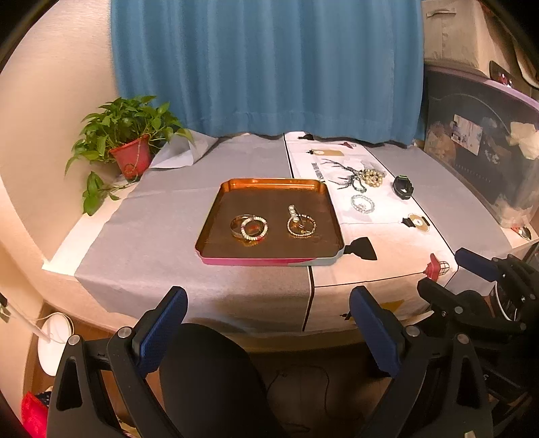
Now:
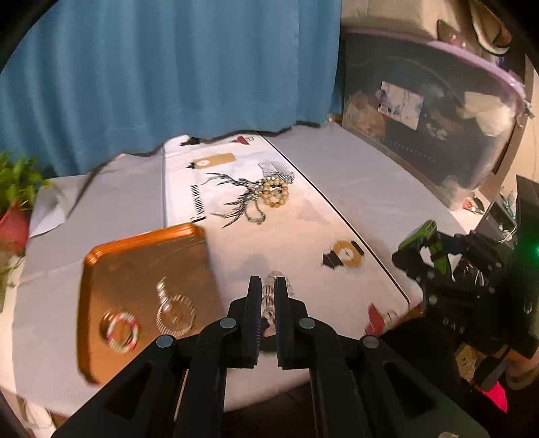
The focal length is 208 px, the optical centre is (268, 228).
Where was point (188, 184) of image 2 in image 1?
[309, 161]
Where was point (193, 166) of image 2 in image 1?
[311, 152]
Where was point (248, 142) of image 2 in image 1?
[352, 147]
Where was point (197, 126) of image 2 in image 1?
[314, 126]
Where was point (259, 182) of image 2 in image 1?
[362, 171]
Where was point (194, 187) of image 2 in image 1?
[314, 164]
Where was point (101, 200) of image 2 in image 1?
[231, 158]
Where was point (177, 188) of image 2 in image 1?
[300, 162]
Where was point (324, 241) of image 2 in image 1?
[404, 212]
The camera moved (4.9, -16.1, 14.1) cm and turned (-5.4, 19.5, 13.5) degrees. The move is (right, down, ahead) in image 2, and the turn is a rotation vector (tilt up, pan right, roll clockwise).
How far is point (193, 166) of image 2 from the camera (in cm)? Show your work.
In image 1: (311, 152)
Lens distortion: too large to triangulate
Depth: about 50.4 cm
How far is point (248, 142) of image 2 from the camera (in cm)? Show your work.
In image 1: (352, 147)
Lens distortion: too large to triangulate
Depth: about 59.8 cm
